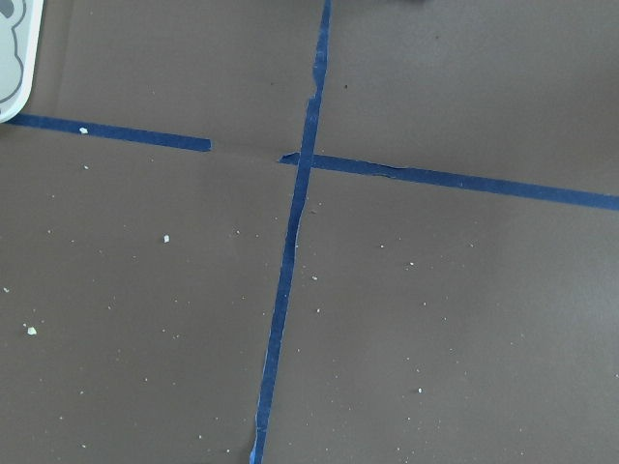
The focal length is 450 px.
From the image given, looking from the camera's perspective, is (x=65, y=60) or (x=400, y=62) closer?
(x=400, y=62)

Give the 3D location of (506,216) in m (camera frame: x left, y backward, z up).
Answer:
(-0.139, -0.317, 0.010)

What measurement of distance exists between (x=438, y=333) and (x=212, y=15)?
0.289m

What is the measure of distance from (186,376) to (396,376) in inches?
6.10

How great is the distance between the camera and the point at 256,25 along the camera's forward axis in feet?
1.094

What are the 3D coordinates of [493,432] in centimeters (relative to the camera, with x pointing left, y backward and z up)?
(-12.9, -31.5, -14.3)

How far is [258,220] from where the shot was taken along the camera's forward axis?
0.331m

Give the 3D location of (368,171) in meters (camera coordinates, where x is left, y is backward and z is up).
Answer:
(-0.042, -0.325, 0.043)

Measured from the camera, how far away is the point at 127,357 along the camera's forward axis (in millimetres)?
338

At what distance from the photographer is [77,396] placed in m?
0.340

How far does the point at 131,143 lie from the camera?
34.0 cm

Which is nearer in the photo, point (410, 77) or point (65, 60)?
point (410, 77)

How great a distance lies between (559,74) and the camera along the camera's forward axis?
1.034 feet

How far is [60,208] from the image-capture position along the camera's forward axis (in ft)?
1.129

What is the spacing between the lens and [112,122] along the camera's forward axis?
342 millimetres

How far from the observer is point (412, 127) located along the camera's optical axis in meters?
0.323

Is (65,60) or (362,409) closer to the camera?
(362,409)

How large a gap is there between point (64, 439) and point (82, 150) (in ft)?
0.728

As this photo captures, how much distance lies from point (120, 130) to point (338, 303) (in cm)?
21.1

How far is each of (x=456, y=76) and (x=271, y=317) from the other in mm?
220

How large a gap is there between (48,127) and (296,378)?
0.270m
